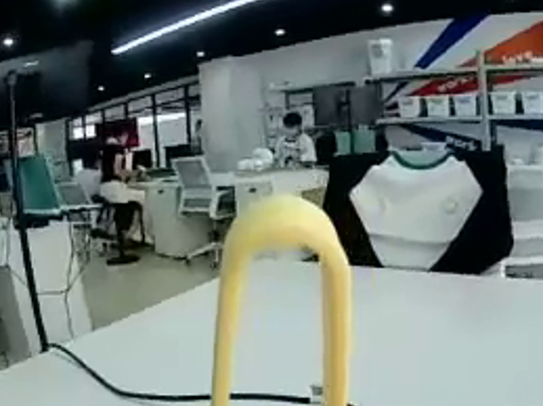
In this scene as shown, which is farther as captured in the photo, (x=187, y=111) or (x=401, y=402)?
(x=187, y=111)

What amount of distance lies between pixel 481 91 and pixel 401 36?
1358 mm

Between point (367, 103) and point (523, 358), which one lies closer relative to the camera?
point (523, 358)

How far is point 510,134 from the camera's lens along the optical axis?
13.453 feet

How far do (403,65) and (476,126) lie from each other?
1.266m

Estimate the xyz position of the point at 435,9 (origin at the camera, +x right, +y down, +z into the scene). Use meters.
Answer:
(1.916, -2.320, 4.613)

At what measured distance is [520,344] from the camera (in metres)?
0.522

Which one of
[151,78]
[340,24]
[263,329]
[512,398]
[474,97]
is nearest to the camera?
[512,398]

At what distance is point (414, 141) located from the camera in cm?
483.6

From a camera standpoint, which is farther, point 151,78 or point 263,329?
point 151,78

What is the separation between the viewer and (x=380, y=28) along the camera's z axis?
5.134m

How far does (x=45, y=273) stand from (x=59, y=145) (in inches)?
148.23

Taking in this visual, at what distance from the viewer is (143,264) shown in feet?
13.526

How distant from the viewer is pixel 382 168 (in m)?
1.071

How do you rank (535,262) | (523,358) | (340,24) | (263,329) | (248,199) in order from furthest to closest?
1. (340,24)
2. (248,199)
3. (535,262)
4. (263,329)
5. (523,358)

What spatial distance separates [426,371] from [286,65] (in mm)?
5788

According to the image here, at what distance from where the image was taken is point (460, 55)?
4.599 metres

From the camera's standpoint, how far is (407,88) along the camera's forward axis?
16.203 feet

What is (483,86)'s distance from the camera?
4.146 meters

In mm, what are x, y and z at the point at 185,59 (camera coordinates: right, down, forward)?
(-1162, -1964, 5710)

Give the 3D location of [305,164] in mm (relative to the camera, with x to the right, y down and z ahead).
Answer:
(339, -396, 4462)

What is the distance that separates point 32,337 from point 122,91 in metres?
4.492

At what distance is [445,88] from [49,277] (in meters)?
4.434
